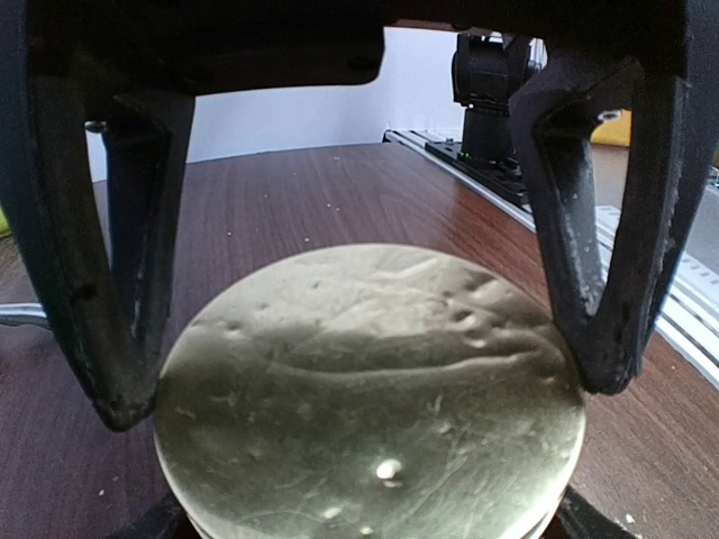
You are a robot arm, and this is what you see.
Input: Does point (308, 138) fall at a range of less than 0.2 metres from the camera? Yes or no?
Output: no
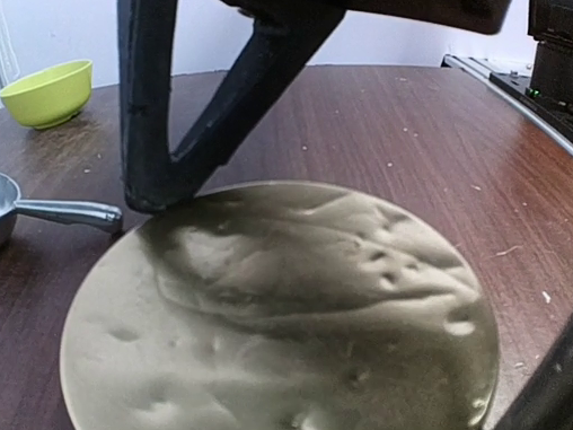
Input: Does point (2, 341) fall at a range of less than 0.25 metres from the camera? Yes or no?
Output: yes
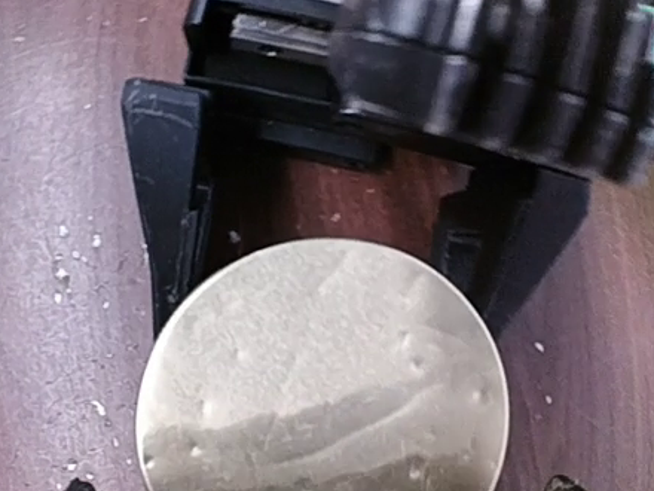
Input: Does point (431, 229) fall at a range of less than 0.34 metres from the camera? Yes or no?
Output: yes
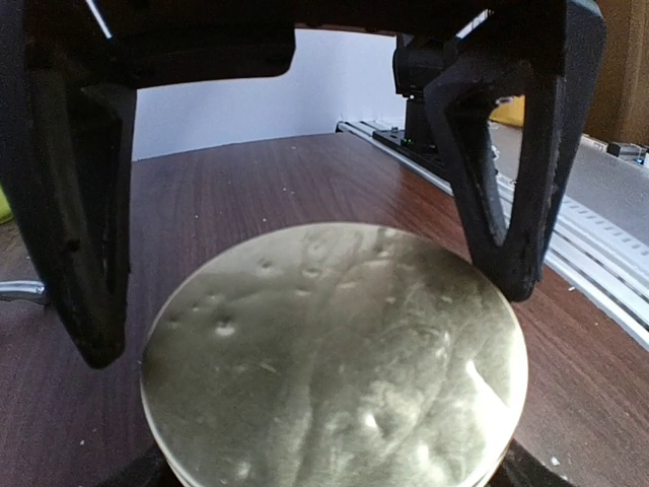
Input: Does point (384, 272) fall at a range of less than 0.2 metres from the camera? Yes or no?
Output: yes
